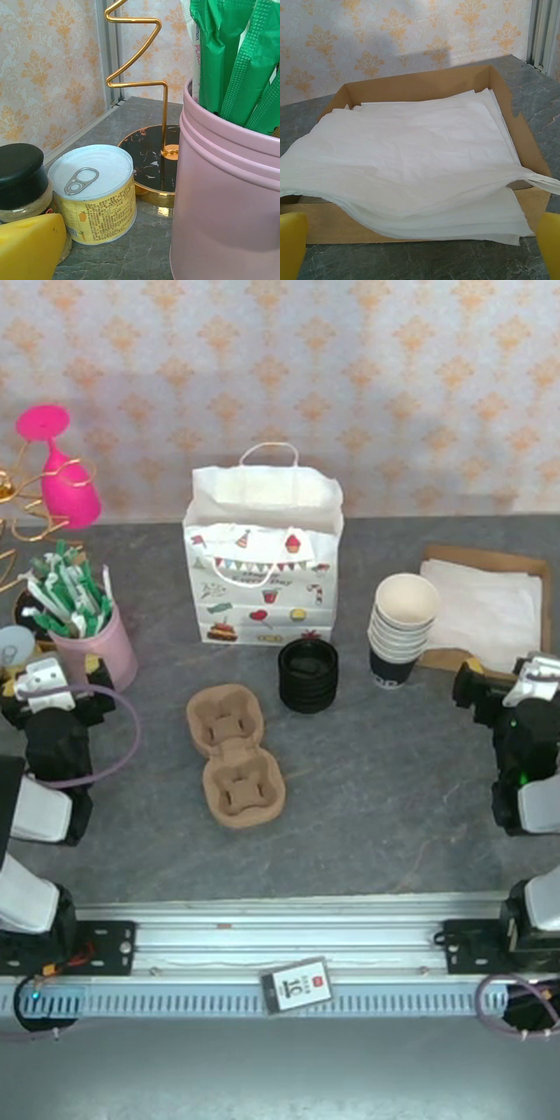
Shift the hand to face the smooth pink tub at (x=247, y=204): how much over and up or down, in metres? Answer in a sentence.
Centering the claw on the smooth pink tub at (x=247, y=204) means moving it 0.033 m to the right and 0.004 m up.
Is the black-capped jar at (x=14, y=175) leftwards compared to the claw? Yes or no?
yes
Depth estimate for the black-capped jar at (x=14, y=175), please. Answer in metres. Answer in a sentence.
The black-capped jar at (x=14, y=175) lies at roughly 0.138 m from the camera.
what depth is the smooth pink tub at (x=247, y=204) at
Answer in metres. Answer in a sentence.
The smooth pink tub at (x=247, y=204) is at a depth of 0.099 m.
